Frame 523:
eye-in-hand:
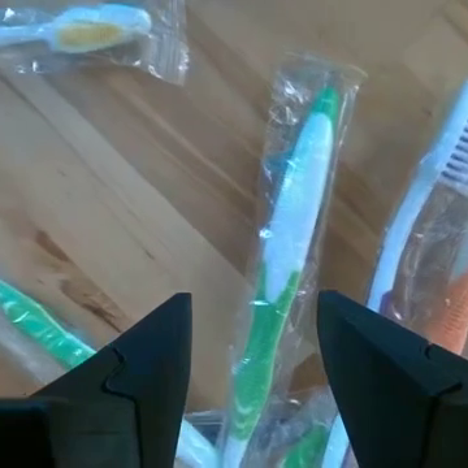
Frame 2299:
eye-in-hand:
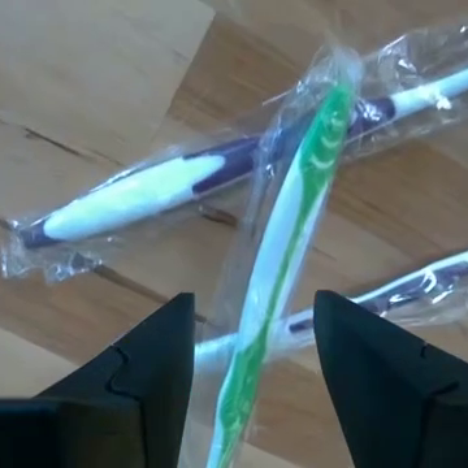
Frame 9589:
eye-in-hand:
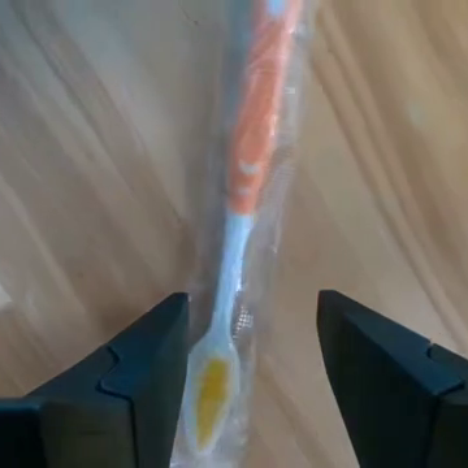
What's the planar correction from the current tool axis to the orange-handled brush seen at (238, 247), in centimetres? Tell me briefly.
Roughly 0.6 cm left and 1.4 cm up.

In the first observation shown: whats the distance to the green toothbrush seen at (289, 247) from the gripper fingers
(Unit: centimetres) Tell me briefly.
Estimated at 2.5 cm.

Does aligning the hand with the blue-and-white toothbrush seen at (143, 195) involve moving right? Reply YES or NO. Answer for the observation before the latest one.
NO

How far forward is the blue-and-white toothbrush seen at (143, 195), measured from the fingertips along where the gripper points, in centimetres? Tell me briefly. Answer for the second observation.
2.3 cm in the pointing direction.

